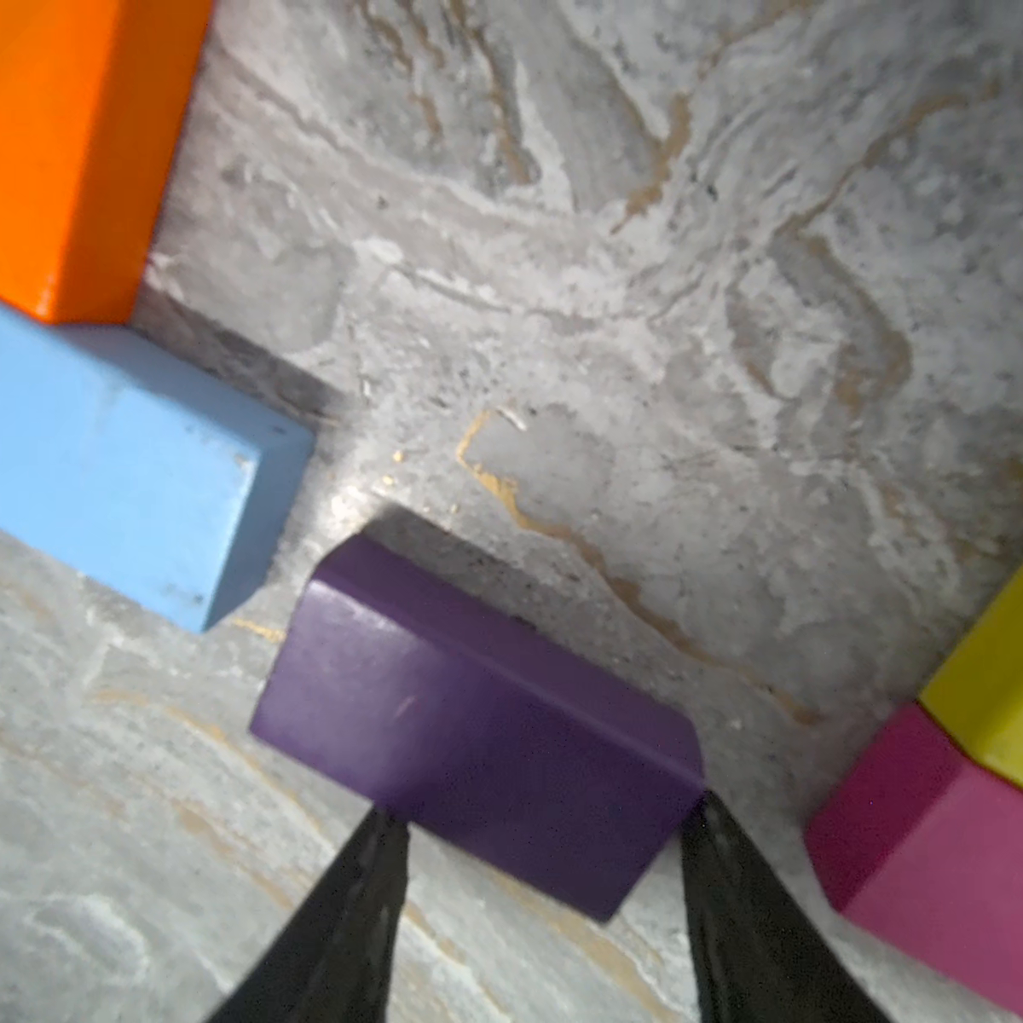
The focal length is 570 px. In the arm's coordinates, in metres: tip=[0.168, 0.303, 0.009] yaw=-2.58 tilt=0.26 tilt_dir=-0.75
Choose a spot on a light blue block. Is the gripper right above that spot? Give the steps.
Light blue block: at (39, 426)
Spot straight below the gripper: (556, 829)
Offset right in the image ≈ -0.067 m
Offset up in the image ≈ 0.062 m
Image right, in the arm's axes = (cos(yaw), sin(yaw)) = (cos(-2.58), sin(-2.58)) = (-0.846, -0.533)
Image up, in the arm's axes = (-sin(yaw), cos(yaw)) = (0.533, -0.846)
Move = offset right · image right + offset up · image up = -0.067 · (-0.846, -0.533) + 0.062 · (0.533, -0.846) = (0.090, -0.017) m
Target = tip + move = (0.168, 0.303) + (0.090, -0.017) = (0.258, 0.286) m
Distance to move = √(0.090² + (-0.017)²) = 0.092 m
Lined up (within 0.02 m)? 0.092 ≥ 0.02, so no
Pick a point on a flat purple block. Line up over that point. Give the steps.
Flat purple block: at (472, 735)
Spot straight below the gripper: (556, 829)
Offset right in the image ≈ -0.011 m
Offset up in the image ≈ 0.022 m
Image right, in the arm's axes = (cos(yaw), sin(yaw)) = (cos(-2.58), sin(-2.58)) = (-0.846, -0.533)
Image up, in the arm's axes = (-sin(yaw), cos(yaw)) = (0.533, -0.846)
Move = offset right · image right + offset up · image up = -0.011 · (-0.846, -0.533) + 0.022 · (0.533, -0.846) = (0.021, -0.013) m
Target = tip + move = (0.168, 0.303) + (0.021, -0.013) = (0.189, 0.290) m
Distance to move = √(0.021² + (-0.013)²) = 0.025 m
Lined up to begin with (within 0.02 m)? 0.025 ≥ 0.02, so no
